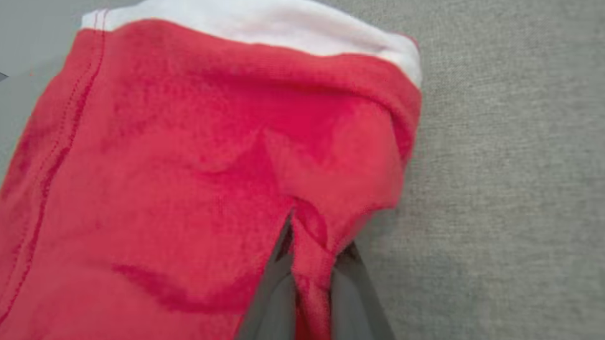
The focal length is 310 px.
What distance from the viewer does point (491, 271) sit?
103mm

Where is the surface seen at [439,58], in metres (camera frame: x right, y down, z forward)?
(0.065, -0.054, 0.144)

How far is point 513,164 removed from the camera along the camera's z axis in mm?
114

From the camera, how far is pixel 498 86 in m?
0.128

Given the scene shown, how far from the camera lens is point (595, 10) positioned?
127 mm

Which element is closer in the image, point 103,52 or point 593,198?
point 593,198

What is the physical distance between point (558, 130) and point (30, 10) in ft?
3.008

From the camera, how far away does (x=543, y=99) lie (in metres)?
0.119

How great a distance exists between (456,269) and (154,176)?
0.123m

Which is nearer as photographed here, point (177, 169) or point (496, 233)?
point (496, 233)

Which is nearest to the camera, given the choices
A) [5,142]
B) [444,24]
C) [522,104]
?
[522,104]

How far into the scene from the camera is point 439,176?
0.399 ft

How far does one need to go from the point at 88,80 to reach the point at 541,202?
196mm

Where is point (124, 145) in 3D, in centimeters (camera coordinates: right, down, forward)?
(-7.8, -1.1, 13.6)

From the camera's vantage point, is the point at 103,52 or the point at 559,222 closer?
the point at 559,222

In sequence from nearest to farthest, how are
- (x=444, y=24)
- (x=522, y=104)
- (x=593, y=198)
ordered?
(x=593, y=198)
(x=522, y=104)
(x=444, y=24)

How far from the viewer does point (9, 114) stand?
0.301m

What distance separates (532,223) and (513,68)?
0.069m

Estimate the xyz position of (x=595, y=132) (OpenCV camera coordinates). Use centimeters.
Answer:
(10.8, -1.4, 10.8)

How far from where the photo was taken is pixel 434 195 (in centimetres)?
12.0

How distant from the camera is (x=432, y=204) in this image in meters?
0.118

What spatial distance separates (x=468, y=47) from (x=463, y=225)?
86 mm
